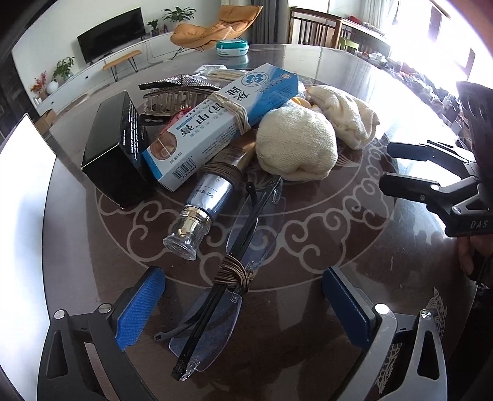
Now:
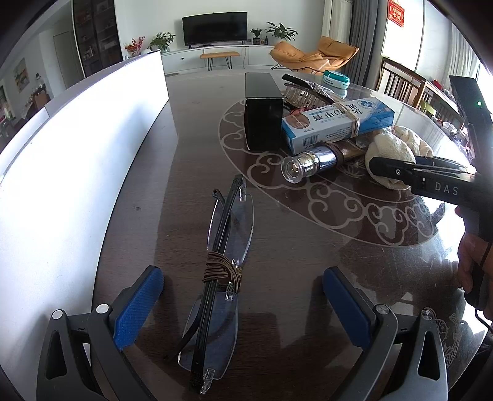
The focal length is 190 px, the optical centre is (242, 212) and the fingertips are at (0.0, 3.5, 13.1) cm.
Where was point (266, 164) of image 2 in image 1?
[144, 223]
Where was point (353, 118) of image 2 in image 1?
[234, 111]
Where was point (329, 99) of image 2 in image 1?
[207, 87]
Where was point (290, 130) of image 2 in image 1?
[155, 166]
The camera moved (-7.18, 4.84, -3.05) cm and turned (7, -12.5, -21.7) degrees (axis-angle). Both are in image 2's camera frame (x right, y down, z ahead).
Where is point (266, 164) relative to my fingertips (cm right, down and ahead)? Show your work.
Match in image 1: (144, 223)
Lens distortion: too large to triangulate
Depth ≈ 17.8 cm
Right of the camera ≈ 2.4 cm
Down from the camera ≈ -4.6 cm
Offset = (right, down, depth) - fingertips = (2.4, -4.6, 17.8) - (0.0, 3.5, 13.1) = (2.4, -8.1, 4.7) cm
Between the fingers? no
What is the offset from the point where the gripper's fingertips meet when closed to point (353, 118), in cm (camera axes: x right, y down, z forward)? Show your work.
Match in image 1: (234, 111)
Lens distortion: too large to triangulate
Depth ≈ 16.0 cm
Right of the camera ≈ 11.9 cm
Down from the camera ≈ -10.0 cm
Offset = (right, down, depth) - fingertips = (11.9, -10.0, 16.0) - (0.0, 3.5, 13.1) = (11.9, -13.5, 2.9) cm
Between the fingers? no
